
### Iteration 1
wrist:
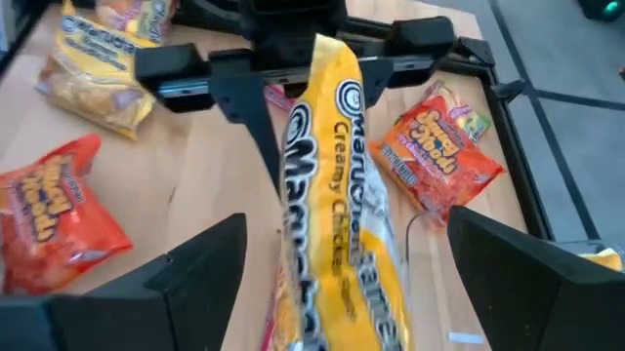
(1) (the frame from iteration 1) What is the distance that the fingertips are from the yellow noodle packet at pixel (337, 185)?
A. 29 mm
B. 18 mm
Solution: B.

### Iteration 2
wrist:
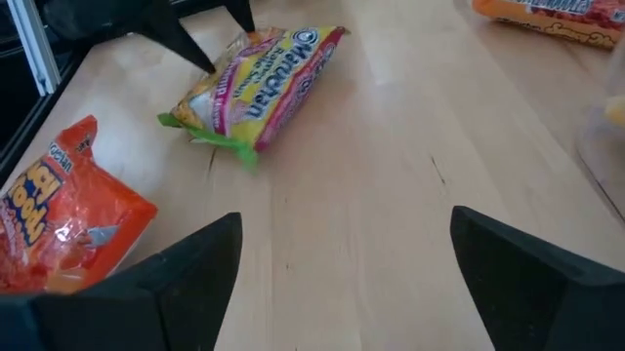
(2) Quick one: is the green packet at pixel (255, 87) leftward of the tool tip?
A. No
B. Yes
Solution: B.
